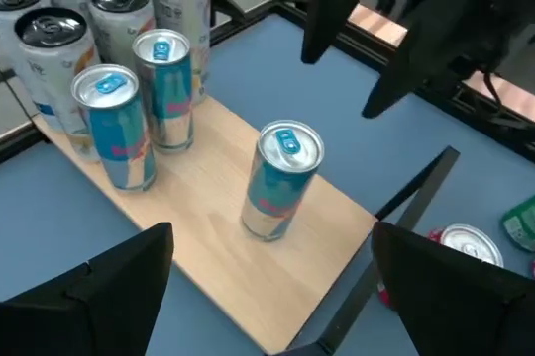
<question>Would turning the camera left swing it away from or toward the slim can located at x=186, y=21?</question>
<answer>toward</answer>
<question>Say someone nudges the slim can located at x=186, y=21 straight away from the middle of the picture. Would it slide right or left?</question>
<answer>left</answer>
